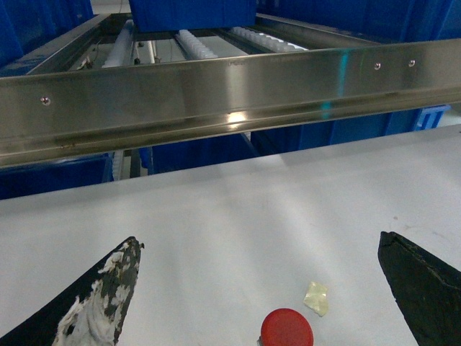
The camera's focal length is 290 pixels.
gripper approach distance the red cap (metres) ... 0.051
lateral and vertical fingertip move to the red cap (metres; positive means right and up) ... 0.027, -0.130
